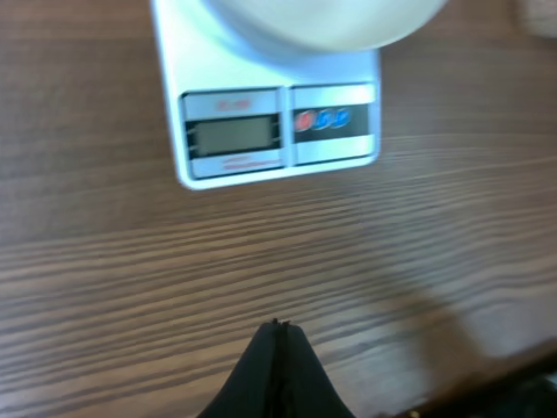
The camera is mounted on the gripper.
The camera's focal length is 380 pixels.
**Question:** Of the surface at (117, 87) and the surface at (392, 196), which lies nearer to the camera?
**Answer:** The surface at (117, 87), I think.

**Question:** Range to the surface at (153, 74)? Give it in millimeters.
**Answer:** The camera is 244 mm from the surface at (153, 74).

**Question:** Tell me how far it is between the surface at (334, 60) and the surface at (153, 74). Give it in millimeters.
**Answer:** Straight line: 122 mm.

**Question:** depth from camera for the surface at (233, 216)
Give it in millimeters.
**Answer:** The camera is 272 mm from the surface at (233, 216).

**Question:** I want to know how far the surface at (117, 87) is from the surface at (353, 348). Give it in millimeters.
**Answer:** Straight line: 270 mm.

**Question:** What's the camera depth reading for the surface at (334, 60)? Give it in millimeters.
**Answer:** The depth is 262 mm.

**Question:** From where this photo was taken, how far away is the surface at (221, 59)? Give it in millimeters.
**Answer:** Roughly 235 mm.

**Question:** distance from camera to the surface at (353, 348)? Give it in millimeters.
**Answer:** It's roughly 322 mm from the lens.

